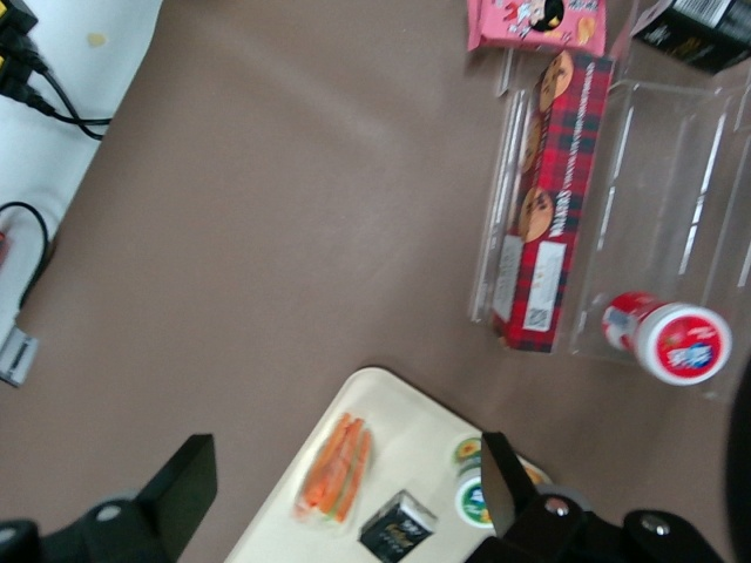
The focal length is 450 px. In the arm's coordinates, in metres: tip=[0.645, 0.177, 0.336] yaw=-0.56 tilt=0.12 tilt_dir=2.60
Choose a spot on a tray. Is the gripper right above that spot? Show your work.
Tray: at (387, 405)
Going straight down, the gripper lands at: (412, 289)
Gap right in the picture ≈ -0.029 m
Gap up in the picture ≈ -0.132 m
Picture right, in the arm's axes = (cos(yaw), sin(yaw)) = (cos(-0.56), sin(-0.56)) = (0.847, -0.531)
Picture up, in the arm's axes = (-sin(yaw), cos(yaw)) = (0.531, 0.847)
Move = gap right × picture right + gap up × picture up = -0.029 × (0.847, -0.531) + (-0.132) × (0.531, 0.847) = (-0.095, -0.096) m
New position = tip + move = (0.645, 0.177) + (-0.095, -0.096) = (0.550, 0.081) m
Distance to move = √((-0.095)² + (-0.096)²) = 0.135 m
Lined up (within 0.02 m)? 0.135 ≥ 0.02, so no
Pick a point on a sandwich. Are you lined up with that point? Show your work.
Sandwich: at (333, 469)
Going straight down, the gripper lands at: (412, 289)
Gap right in the picture ≈ -0.075 m
Gap up in the picture ≈ -0.170 m
Picture right, in the arm's axes = (cos(yaw), sin(yaw)) = (cos(-0.56), sin(-0.56)) = (0.847, -0.531)
Picture up, in the arm's axes = (-sin(yaw), cos(yaw)) = (0.531, 0.847)
Move = gap right × picture right + gap up × picture up = -0.075 × (0.847, -0.531) + (-0.170) × (0.531, 0.847) = (-0.154, -0.104) m
New position = tip + move = (0.645, 0.177) + (-0.154, -0.104) = (0.491, 0.073) m
Distance to move = √((-0.154)² + (-0.104)²) = 0.186 m
Lined up (within 0.02 m)? 0.186 ≥ 0.02, so no
